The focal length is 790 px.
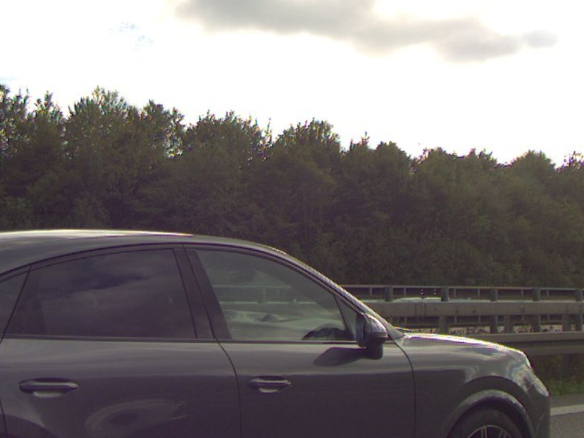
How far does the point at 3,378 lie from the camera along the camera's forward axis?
277 cm

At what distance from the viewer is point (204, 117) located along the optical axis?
3120 inches

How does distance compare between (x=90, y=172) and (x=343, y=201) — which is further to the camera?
(x=343, y=201)

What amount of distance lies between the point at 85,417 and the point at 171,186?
6429 cm

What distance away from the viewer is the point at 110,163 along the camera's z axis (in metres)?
61.6

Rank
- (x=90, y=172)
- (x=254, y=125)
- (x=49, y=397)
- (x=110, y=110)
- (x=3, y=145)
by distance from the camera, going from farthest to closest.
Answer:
1. (x=254, y=125)
2. (x=110, y=110)
3. (x=3, y=145)
4. (x=90, y=172)
5. (x=49, y=397)

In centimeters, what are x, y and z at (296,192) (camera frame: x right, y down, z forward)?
(13, -237, 7577)

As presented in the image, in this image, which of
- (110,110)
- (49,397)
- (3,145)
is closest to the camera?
(49,397)

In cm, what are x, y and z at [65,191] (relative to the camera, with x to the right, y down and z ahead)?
(-1815, -215, 6142)

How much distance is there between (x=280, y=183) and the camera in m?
71.8

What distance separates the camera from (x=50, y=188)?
60.9 meters

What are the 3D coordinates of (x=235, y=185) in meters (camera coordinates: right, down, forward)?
(-5.12, -2.82, 69.59)

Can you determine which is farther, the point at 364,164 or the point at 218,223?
the point at 364,164

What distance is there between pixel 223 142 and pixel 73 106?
1571 centimetres

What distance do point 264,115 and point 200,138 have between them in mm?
17379

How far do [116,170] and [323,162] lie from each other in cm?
2105

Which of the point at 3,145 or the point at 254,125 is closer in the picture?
the point at 3,145

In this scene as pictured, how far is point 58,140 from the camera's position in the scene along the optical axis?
2607 inches

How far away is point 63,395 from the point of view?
2.83 metres

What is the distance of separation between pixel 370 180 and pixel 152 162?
20650mm

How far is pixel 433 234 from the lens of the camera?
78.0 metres

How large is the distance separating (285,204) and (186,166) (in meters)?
10.4

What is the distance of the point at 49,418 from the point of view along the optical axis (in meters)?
2.90
